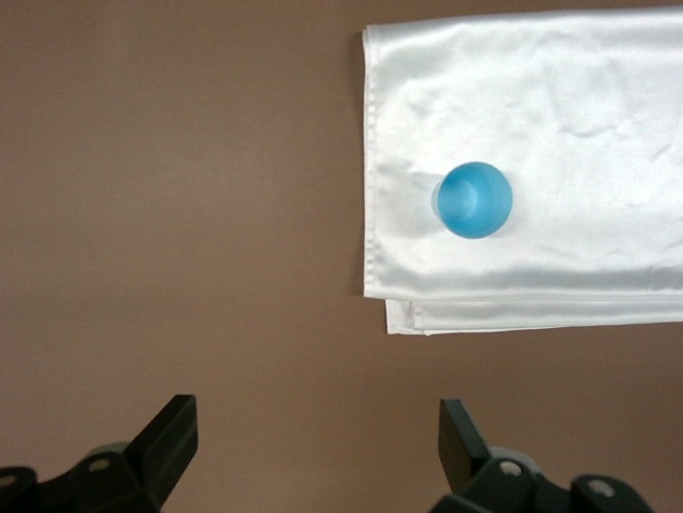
What's the range from the camera to point (363,280)?
1: 90.0 cm
2: 159.5 cm
3: 50.8 cm
-> 3
For this image, determine the depth of point (148,123).
1: 71.7 cm
2: 22.5 cm
3: 33.1 cm
4: 48.7 cm
-> 4
How far is point (207,352) from me, looking through this camera?
1: 94.3 cm
2: 52.4 cm
-> 2
Point (495,35) or point (416,417), which one's closer?
1: point (495,35)
2: point (416,417)
-> 1
Calculate the distance from point (551,64) to point (207,352).
1: 34.7 cm
2: 53.3 cm
-> 2
Tell me the distance between point (495,35) and point (148,123).
1: 63.1 cm
2: 41.0 cm
-> 2
What distance is there between point (416,417) and point (363,280)?
1: 1.9 cm
2: 19.2 cm
3: 4.1 cm
4: 8.8 cm
-> 2
Is point (239,191) more than 64 cm from where the picture was taken?
1: No
2: Yes
-> 1
